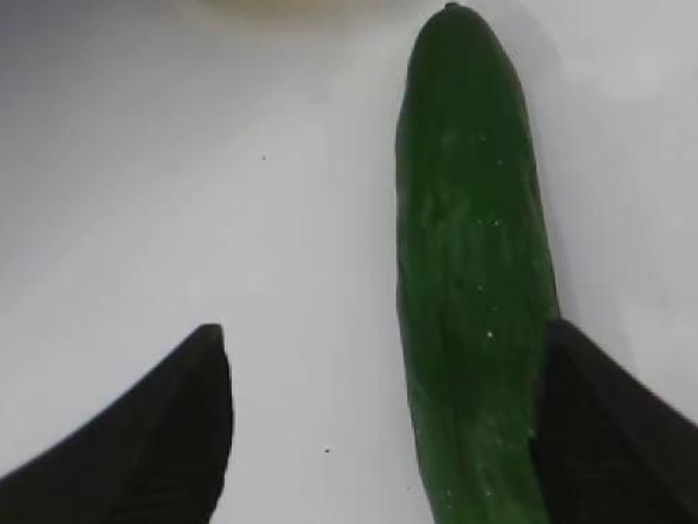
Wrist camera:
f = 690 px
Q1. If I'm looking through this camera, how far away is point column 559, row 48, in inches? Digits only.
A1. 8.0

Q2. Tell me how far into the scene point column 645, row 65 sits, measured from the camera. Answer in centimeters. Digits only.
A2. 20.4

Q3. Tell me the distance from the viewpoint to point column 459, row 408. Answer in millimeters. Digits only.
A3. 160

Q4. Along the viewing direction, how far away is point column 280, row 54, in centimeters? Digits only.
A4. 20.5

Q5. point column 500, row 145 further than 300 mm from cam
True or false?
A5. False.

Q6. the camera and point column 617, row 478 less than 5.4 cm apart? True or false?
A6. False.

